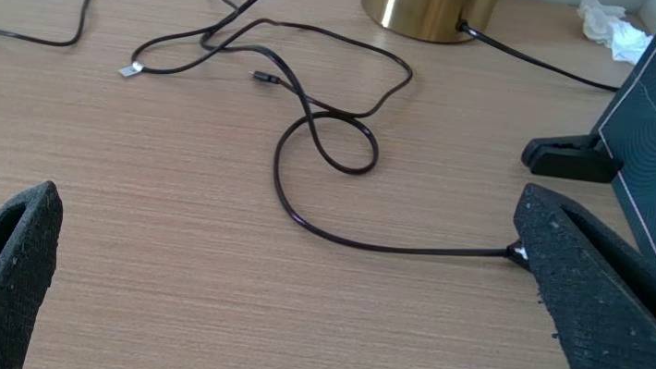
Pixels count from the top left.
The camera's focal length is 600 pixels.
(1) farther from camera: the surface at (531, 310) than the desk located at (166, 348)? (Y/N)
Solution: Y
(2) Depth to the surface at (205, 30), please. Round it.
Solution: roughly 50 cm
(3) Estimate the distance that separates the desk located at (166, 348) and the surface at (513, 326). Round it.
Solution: roughly 19 cm
